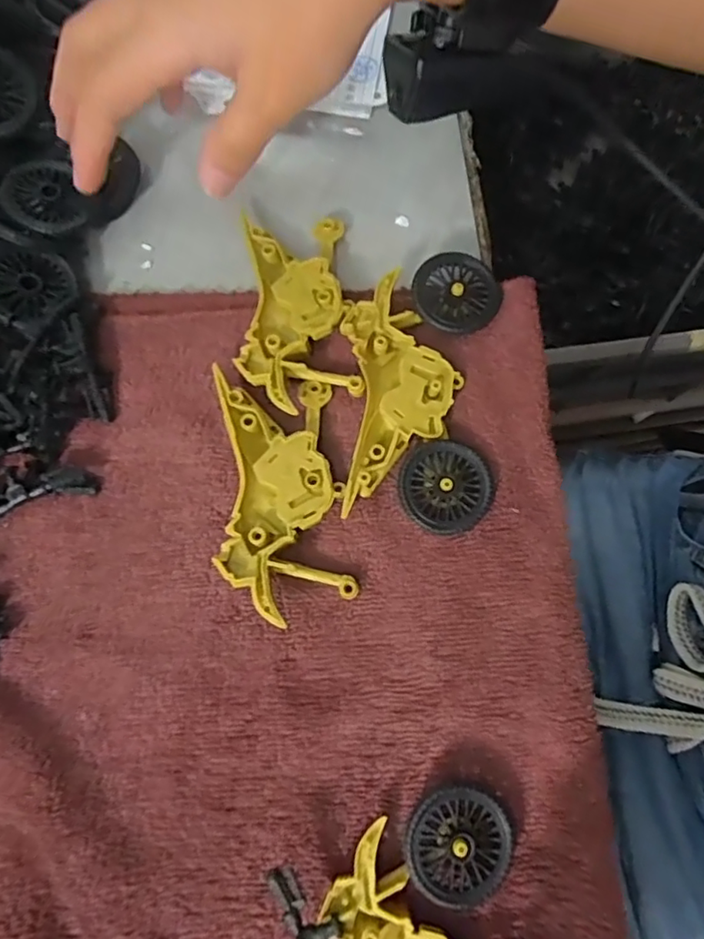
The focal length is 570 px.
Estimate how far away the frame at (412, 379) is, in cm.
24.5
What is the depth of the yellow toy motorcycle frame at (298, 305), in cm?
25.4
